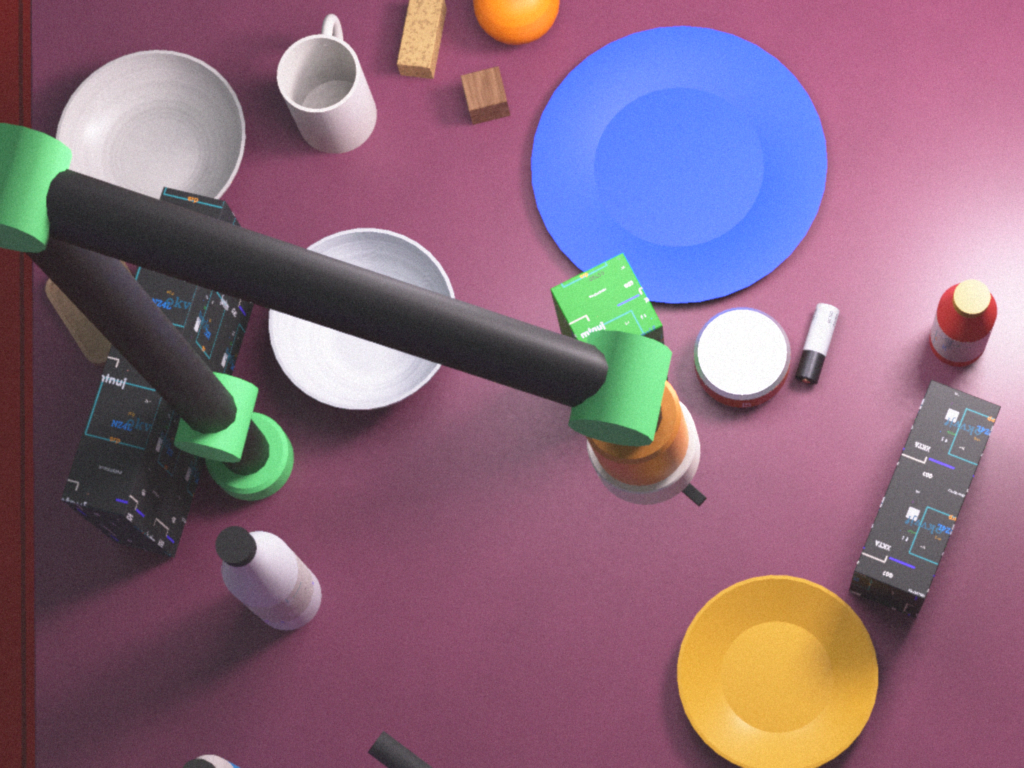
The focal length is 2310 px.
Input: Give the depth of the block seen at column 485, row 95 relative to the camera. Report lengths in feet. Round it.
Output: 7 ft
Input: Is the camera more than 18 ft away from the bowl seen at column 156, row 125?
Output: no
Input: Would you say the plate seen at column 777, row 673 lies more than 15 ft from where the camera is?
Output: no
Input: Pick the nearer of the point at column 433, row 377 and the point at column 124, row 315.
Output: the point at column 124, row 315
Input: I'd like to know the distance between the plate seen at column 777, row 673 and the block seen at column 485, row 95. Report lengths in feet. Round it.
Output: 2 ft
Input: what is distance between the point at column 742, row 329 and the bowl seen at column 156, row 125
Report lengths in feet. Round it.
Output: 2 ft
